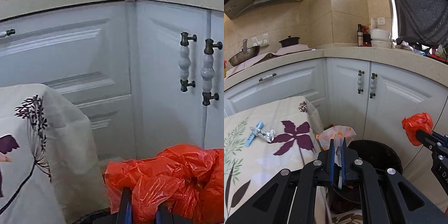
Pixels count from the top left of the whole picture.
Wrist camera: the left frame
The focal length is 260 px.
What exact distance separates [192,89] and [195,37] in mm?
111

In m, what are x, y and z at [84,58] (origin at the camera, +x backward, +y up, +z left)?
(-0.791, 0.165, 0.085)

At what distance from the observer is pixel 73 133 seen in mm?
546

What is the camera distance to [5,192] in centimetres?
27.4

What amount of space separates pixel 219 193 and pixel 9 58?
0.740m

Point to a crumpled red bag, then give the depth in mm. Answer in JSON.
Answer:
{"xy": [186, 185], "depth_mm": 118}

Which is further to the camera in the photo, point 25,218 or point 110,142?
point 110,142

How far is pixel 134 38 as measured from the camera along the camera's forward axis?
31.23 inches

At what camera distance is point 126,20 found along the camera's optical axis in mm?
766

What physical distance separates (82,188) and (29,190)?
253 mm

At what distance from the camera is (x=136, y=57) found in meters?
0.824

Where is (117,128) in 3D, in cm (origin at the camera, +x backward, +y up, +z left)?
(-93.1, -6.0, -1.8)

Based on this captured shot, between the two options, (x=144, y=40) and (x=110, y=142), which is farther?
(x=110, y=142)

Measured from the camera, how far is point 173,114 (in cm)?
64.4

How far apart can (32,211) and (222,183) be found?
292mm

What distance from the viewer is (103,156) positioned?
3.163 feet

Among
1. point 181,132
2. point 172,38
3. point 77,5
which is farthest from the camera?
point 77,5

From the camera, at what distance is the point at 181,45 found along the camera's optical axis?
45.4 centimetres
